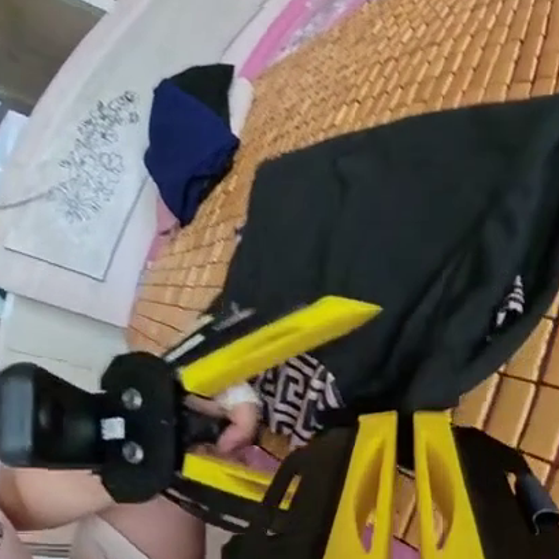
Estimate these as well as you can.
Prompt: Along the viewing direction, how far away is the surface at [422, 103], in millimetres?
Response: 385mm

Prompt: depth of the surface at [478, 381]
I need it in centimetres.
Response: 18.7cm

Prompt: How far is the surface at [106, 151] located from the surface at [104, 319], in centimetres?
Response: 51.2cm

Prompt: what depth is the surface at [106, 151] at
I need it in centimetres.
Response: 118.3cm

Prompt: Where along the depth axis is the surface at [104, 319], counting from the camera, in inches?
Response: 46.9in

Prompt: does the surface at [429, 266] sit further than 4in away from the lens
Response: yep

